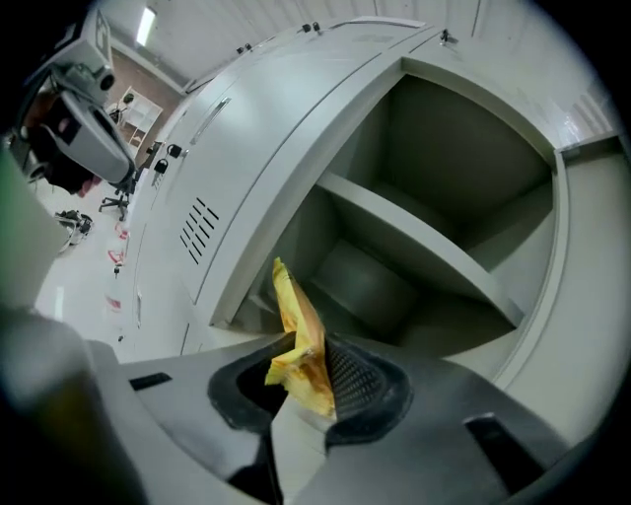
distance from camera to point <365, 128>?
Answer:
19.4cm
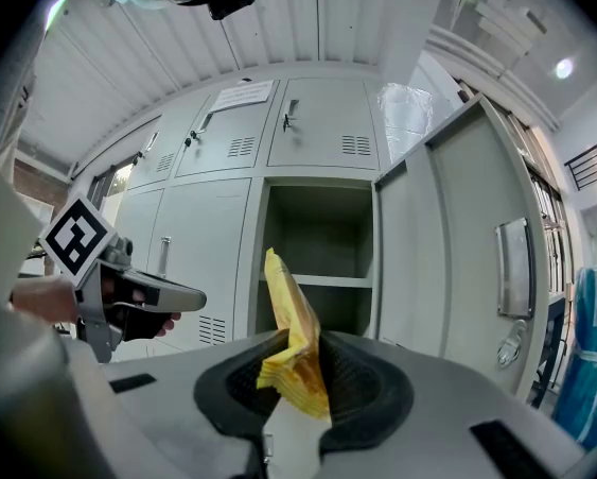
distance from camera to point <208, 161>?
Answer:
38.2cm
